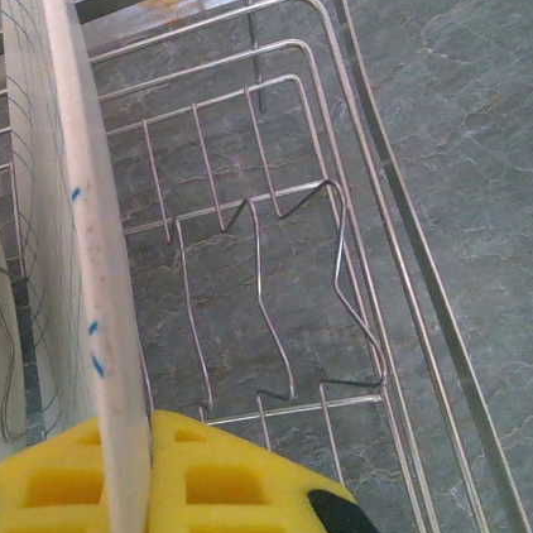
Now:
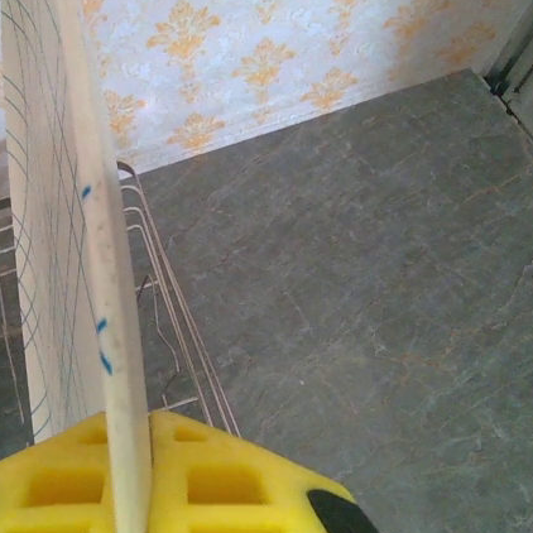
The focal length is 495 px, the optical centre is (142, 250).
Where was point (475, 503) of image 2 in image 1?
out of view
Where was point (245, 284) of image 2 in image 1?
[480, 196]
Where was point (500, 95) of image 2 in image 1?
out of view
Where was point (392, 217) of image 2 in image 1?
out of view
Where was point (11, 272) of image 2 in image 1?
hidden
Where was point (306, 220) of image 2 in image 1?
out of view
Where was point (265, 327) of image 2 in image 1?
[512, 278]
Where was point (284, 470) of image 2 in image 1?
on the gripper
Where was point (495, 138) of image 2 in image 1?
out of view
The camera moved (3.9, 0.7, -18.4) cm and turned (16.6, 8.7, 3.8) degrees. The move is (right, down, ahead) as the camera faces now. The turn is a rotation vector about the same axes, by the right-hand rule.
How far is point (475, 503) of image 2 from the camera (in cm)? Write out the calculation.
Same point in image 1: out of view, so can't triangulate
Depth ≈ 36.3 cm
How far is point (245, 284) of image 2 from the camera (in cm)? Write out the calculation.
Same point in image 1: (480, 196)
Lens distortion: small
With the camera's turn undone = (480, 196) rotated by (-16.6, -8.7, -3.8) degrees = (381, 321)
Parallax in x = 381 − 245 = 136 px
Pixels from centre = 381 − 142 = 239 px
Depth = (focal length × move right − pixels from centre × move ahead) / parallax = (495 × 3.9 − 239 × (-18.4)) / 136 = (1930.5 − (-4397.6)) / 136 = 6328.1 / 136 = 46.5 cm
